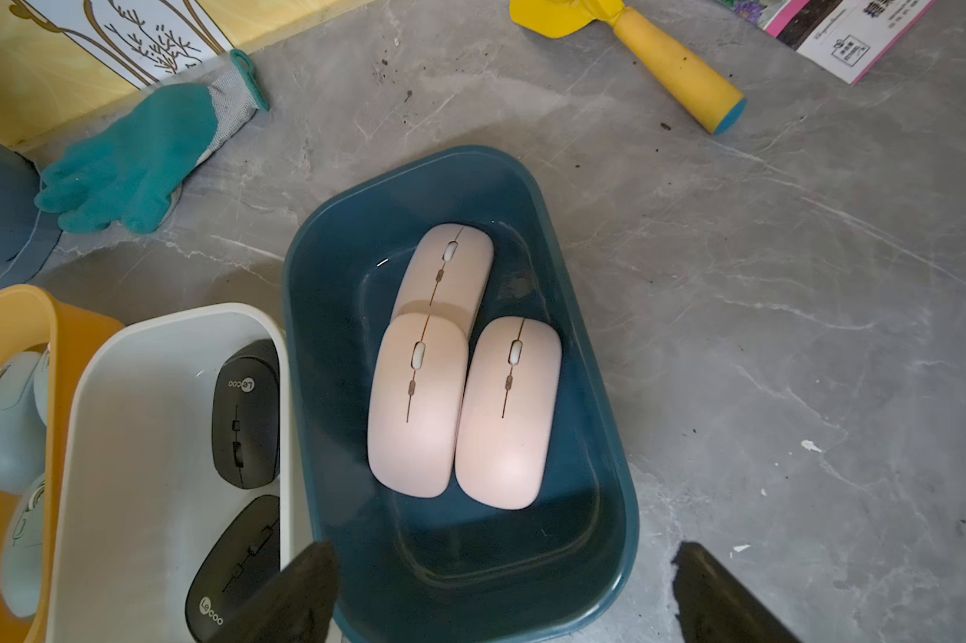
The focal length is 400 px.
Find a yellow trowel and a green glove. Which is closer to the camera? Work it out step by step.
Yellow trowel: pixel (552, 7), depth ≈ 29.3 cm
Green glove: pixel (116, 177), depth ≈ 36.0 cm
Compare the depths: 29.3 < 36.0
Answer: yellow trowel
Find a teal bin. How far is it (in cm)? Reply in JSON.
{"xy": [466, 579], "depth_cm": 24.4}
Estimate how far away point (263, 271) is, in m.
0.329
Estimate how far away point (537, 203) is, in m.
0.218
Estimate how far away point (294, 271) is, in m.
0.245
